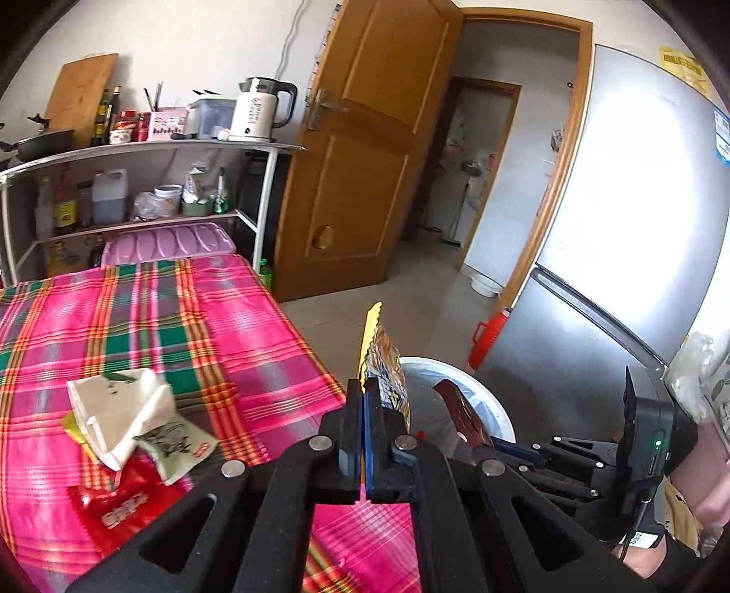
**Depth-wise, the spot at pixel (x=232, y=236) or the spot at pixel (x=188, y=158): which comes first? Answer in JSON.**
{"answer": "spot at pixel (x=188, y=158)"}

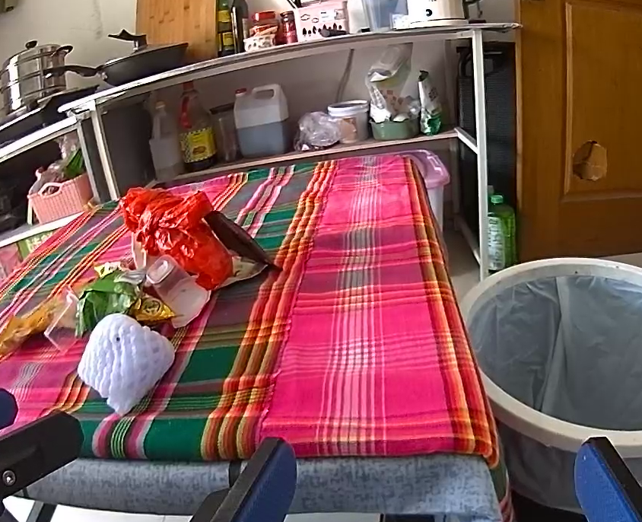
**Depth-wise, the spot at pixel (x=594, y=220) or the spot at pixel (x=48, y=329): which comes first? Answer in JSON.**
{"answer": "spot at pixel (x=48, y=329)"}

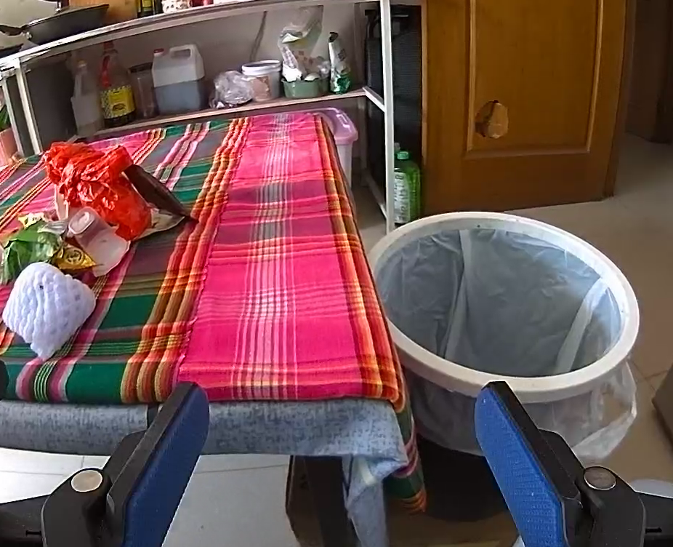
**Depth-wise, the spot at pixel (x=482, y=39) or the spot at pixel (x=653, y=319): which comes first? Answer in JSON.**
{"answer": "spot at pixel (x=653, y=319)"}

